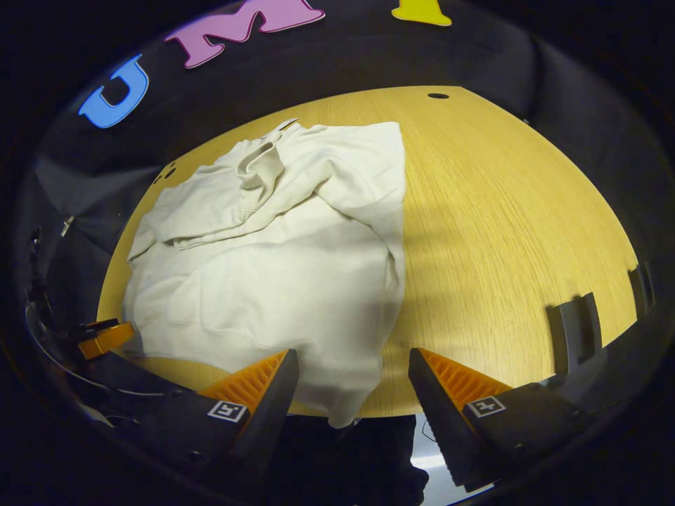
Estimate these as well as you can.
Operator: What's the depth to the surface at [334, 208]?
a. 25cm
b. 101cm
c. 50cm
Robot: a.
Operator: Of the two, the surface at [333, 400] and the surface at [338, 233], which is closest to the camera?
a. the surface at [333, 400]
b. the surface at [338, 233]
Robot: a.
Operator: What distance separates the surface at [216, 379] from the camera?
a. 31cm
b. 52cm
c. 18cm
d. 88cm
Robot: c.
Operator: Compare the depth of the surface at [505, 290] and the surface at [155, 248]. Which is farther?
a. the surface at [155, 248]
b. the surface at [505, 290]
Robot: a.
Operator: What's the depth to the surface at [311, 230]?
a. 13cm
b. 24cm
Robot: b.
